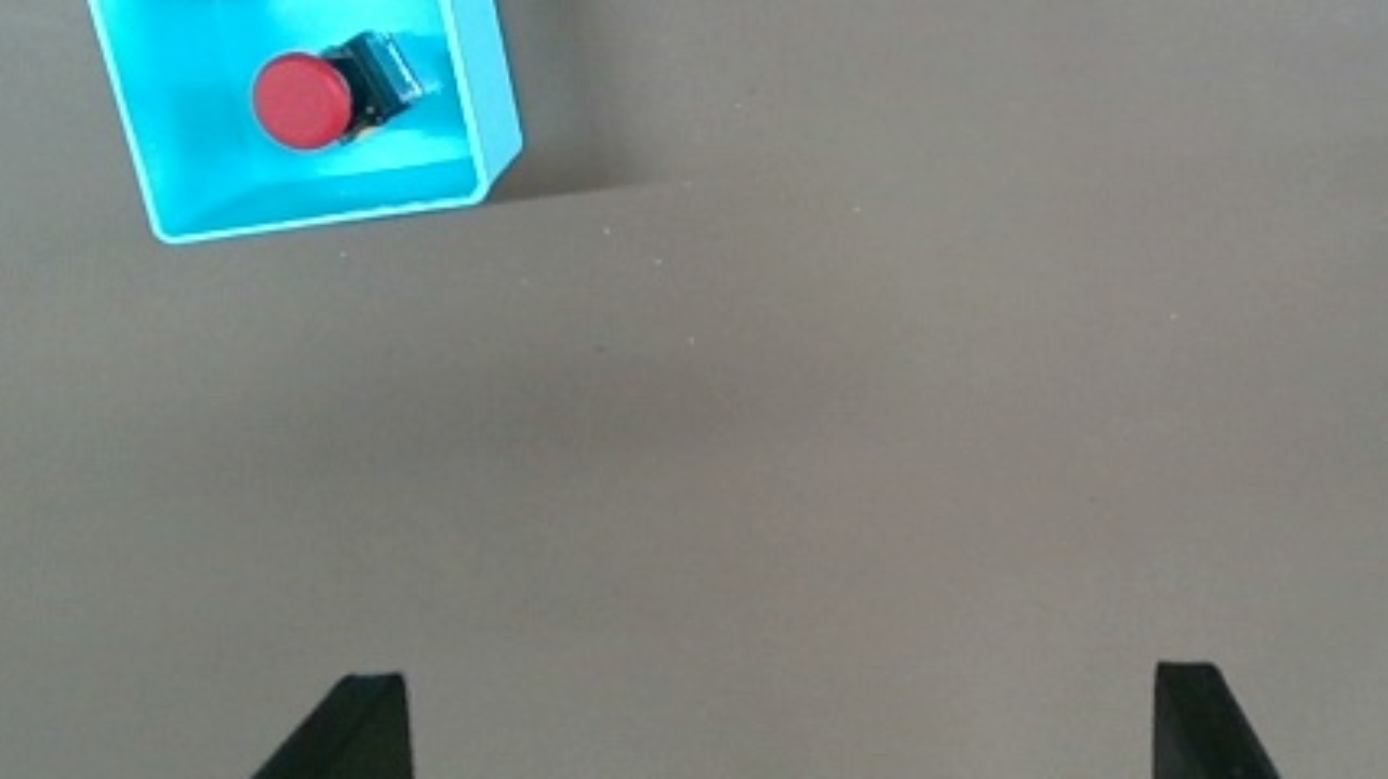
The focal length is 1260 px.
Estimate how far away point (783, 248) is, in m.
0.573
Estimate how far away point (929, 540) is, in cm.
60.3
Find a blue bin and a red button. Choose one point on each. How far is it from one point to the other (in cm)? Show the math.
Blue bin: pixel (192, 30), depth ≈ 53.8 cm
Red button: pixel (299, 92), depth ≈ 48.9 cm
Offset across the image ≈ 7.6 cm
Depth offset = 53.8 - 48.9 = 4.9 cm
Straight-line distance = sqrt(offset across the image^2 + depth offset^2) = sqrt(7.6^2 + 4.9^2) = 9.0 cm
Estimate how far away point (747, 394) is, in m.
0.590
